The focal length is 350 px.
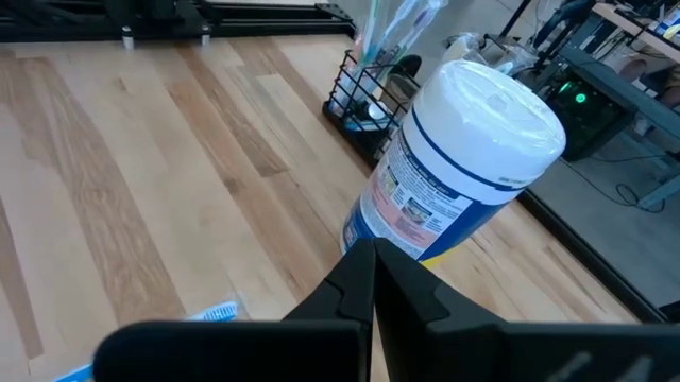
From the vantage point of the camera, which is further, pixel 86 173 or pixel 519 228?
pixel 519 228

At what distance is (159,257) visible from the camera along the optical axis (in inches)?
12.07

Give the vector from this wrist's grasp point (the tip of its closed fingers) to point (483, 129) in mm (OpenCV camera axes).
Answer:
(78, -57, 103)

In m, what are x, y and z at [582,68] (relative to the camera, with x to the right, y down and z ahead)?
(1.790, -0.916, 2.521)

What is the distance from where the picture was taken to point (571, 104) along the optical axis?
2620 millimetres

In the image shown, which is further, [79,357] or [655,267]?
[655,267]

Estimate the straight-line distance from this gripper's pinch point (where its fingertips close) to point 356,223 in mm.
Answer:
229

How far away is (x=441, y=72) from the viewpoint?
0.24 m

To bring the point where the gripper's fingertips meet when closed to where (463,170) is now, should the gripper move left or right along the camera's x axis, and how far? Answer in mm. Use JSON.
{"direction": "right", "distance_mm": 72}

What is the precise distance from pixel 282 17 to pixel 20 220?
539mm

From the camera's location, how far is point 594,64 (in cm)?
255.7

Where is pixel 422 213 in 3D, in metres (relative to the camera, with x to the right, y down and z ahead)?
(0.064, 0.017, 0.268)

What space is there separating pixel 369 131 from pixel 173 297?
30.6 centimetres

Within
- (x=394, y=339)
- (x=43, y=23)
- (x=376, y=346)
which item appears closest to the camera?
(x=394, y=339)

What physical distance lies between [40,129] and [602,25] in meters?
3.42

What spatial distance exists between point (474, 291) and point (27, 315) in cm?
41.5

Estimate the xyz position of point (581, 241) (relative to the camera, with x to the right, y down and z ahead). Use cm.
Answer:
(36.1, 7.3, 51.1)

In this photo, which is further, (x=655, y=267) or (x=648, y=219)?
(x=648, y=219)

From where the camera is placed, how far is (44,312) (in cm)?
25.3

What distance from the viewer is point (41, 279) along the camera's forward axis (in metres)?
0.27

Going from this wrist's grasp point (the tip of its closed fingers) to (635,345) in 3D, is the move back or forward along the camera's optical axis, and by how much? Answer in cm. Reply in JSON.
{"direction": "back", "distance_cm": 7.4}

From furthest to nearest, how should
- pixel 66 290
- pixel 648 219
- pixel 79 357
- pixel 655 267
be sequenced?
pixel 648 219 > pixel 655 267 > pixel 66 290 > pixel 79 357

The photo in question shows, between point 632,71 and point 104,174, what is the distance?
131.51 inches

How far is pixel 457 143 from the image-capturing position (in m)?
0.22

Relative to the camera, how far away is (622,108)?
2.40 m

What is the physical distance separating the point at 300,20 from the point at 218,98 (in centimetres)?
29.4

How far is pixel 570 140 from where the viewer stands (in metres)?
2.68
